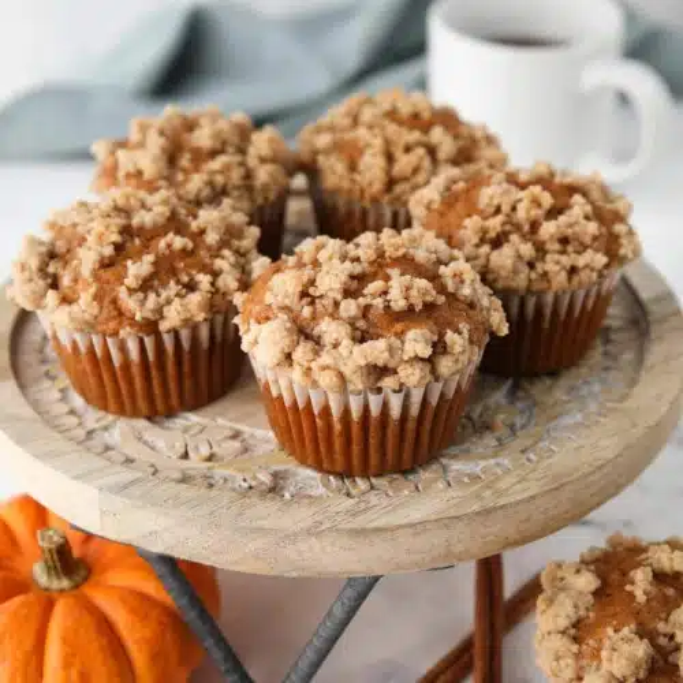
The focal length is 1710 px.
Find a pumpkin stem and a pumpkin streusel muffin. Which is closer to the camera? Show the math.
Pumpkin stem: at (58, 563), depth ~ 53.9 cm
Pumpkin streusel muffin: at (368, 347), depth ~ 48.0 cm
Depths: 48.0 < 53.9
Answer: pumpkin streusel muffin
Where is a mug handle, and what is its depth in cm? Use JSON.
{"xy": [644, 107], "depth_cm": 75.2}
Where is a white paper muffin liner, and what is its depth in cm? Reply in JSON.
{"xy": [362, 421], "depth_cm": 50.0}
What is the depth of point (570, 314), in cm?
54.6
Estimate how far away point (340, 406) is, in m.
0.497
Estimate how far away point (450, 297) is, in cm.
50.3
